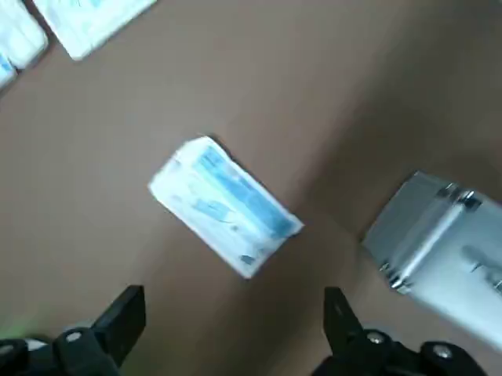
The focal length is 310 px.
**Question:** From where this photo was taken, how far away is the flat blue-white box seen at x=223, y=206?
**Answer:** Its depth is about 20.3 inches.

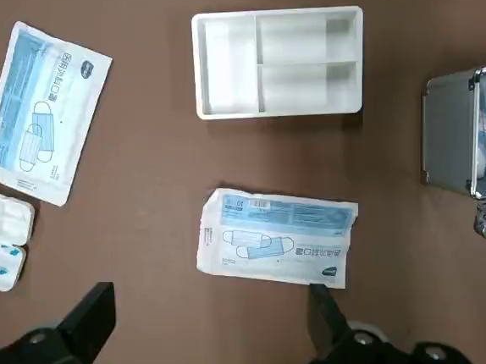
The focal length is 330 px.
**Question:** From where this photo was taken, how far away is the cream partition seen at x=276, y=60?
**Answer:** Its depth is about 19.2 inches.

